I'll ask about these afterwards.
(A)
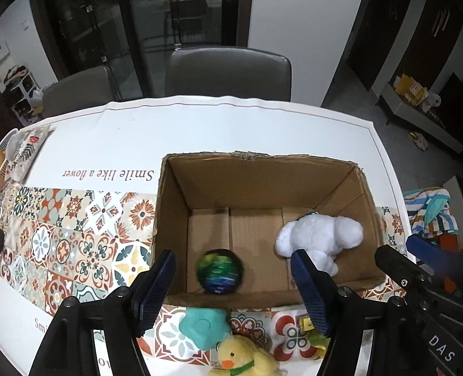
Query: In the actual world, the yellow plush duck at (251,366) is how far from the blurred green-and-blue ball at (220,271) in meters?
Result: 0.135 m
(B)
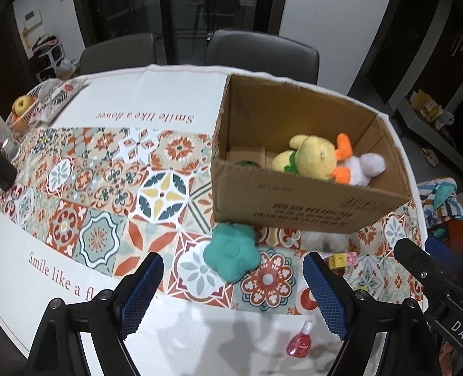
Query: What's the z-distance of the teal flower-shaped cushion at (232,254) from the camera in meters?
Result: 0.240 m
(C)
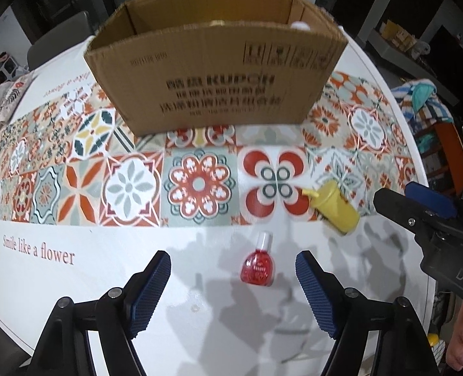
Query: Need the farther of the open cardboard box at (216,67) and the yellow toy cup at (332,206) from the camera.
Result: the yellow toy cup
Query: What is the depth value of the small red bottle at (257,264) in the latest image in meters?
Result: 0.195 m
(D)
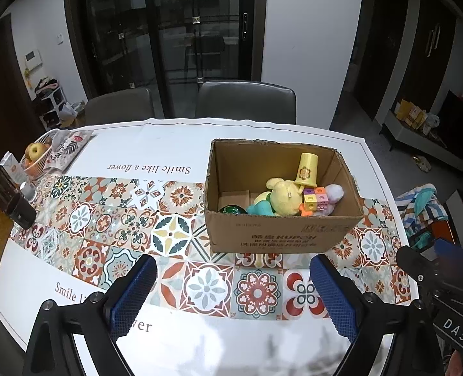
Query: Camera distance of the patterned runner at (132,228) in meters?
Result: 0.394 m
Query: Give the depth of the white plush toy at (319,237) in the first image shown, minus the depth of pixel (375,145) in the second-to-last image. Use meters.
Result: -0.040 m
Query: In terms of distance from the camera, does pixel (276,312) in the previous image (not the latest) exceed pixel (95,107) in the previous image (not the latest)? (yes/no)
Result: no
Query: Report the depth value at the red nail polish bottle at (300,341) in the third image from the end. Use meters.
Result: 0.201 m
